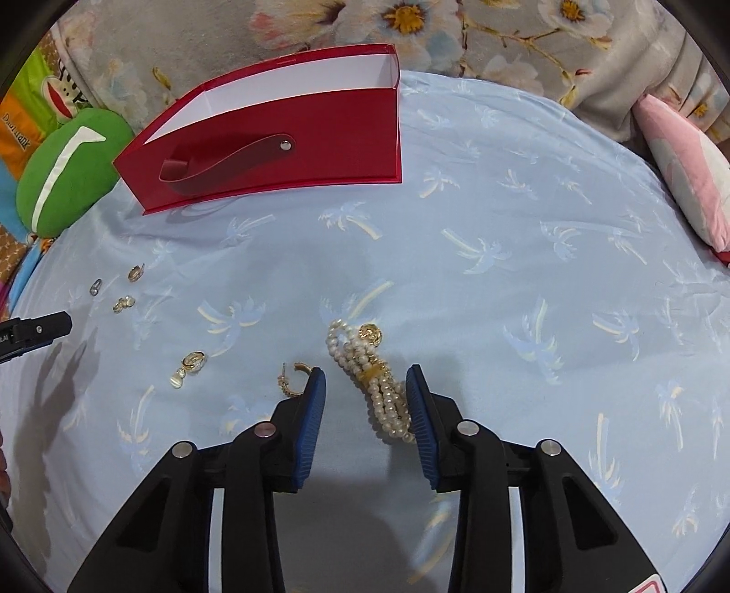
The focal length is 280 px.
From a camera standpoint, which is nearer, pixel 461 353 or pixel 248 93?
pixel 461 353

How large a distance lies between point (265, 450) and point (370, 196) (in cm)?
20.9

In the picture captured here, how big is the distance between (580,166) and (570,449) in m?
0.37

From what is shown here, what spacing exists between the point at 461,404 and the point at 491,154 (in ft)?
0.95

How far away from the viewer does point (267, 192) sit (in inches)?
9.68

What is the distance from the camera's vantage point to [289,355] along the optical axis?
14.6 cm

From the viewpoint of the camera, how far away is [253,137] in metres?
0.20

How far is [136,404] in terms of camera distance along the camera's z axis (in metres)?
0.13

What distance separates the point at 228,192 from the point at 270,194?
0.06m

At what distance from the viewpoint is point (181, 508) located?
42mm

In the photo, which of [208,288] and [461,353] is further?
[208,288]

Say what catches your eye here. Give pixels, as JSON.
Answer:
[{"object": "pearl bracelet", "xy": [383, 392]}]

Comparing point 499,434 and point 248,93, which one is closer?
point 499,434

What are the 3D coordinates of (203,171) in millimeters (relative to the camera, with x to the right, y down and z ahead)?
(-140, -116, 193)

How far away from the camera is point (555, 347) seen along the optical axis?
0.14 m

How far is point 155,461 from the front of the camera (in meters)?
0.11

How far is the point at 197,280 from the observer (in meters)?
0.18

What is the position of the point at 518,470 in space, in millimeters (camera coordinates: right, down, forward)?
(43, 46, 62)
